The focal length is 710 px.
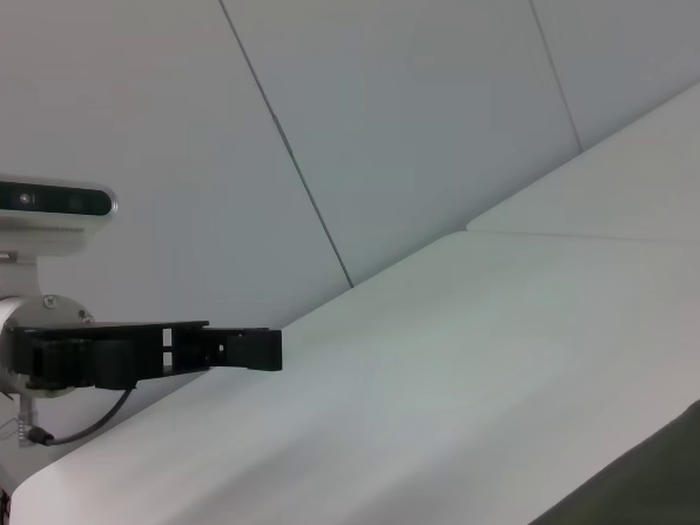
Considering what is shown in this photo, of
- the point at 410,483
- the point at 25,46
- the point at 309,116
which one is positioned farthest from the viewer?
the point at 309,116

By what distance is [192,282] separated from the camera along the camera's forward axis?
34.10 inches

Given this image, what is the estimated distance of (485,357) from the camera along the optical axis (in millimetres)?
567

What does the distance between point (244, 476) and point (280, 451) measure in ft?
0.108

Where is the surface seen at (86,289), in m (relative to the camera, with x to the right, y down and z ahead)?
(-0.303, 0.031, 0.822)

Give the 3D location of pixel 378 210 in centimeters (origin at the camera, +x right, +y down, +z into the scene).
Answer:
(3.8, -6.9, 94.3)

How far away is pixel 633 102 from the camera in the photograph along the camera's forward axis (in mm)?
1058

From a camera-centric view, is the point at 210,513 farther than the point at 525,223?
No

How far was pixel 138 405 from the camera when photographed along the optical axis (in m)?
0.846

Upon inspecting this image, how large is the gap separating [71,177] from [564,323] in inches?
21.75

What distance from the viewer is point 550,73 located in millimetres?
1004

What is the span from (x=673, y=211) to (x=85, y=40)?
636 mm

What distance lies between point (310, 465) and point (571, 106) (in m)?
0.711

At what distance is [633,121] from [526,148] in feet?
0.603

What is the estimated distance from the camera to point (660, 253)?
23.81 inches

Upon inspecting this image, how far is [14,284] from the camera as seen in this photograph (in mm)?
438

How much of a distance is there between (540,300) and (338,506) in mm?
271

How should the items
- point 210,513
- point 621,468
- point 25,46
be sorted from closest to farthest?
point 621,468, point 210,513, point 25,46

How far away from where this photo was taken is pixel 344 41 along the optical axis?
895 mm

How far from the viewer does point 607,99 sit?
1.042 metres

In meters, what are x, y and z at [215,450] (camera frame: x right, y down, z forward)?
(-0.118, 0.166, 0.628)

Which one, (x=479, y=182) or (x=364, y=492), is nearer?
(x=364, y=492)

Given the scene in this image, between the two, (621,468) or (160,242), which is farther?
(160,242)
